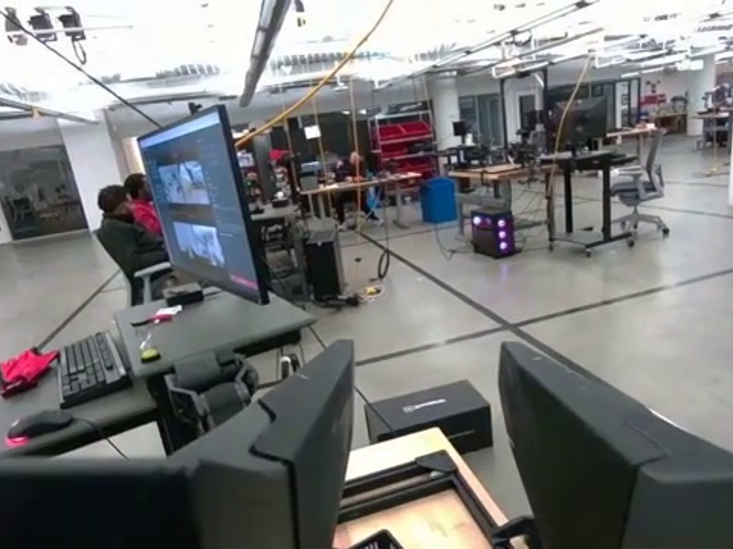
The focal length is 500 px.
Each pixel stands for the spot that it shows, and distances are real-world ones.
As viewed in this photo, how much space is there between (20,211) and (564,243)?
621.3 centimetres

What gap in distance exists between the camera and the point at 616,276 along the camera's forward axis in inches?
162.84

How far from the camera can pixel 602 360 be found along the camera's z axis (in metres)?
2.88

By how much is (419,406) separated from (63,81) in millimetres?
5355

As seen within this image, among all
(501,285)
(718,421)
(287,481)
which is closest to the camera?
(287,481)

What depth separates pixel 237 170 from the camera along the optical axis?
1.02 meters

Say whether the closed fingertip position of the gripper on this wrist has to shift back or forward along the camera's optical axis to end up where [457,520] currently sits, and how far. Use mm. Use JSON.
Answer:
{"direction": "forward", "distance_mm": 658}

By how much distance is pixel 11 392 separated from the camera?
4.125 ft

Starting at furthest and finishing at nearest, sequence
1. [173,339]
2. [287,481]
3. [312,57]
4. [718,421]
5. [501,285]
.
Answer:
[312,57], [501,285], [718,421], [173,339], [287,481]

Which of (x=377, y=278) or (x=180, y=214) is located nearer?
(x=180, y=214)

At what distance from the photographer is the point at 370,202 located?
628.5cm

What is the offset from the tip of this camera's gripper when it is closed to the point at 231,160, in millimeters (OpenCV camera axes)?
(-287, -249, 903)

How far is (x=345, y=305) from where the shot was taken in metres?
4.34

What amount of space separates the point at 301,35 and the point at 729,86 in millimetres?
5363

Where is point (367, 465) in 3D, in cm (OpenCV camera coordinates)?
(0.2, 35.5, 91.7)

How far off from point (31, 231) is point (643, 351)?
647.8cm

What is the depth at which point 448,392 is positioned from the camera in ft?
7.75

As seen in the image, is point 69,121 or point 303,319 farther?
point 69,121

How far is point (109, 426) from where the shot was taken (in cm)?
110.3

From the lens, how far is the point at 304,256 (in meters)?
4.43

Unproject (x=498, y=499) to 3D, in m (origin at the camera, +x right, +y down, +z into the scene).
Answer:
(0.532, 0.905, 1.966)

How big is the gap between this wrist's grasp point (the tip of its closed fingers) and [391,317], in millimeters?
3840

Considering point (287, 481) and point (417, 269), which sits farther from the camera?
point (417, 269)

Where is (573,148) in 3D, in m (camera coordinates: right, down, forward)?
(1.919, -1.168, 4.526)

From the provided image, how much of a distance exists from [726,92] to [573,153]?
10.637 feet

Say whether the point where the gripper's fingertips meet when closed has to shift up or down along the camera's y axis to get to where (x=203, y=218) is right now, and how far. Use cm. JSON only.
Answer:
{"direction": "up", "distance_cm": 15.7}

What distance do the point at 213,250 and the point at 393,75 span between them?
5103 millimetres
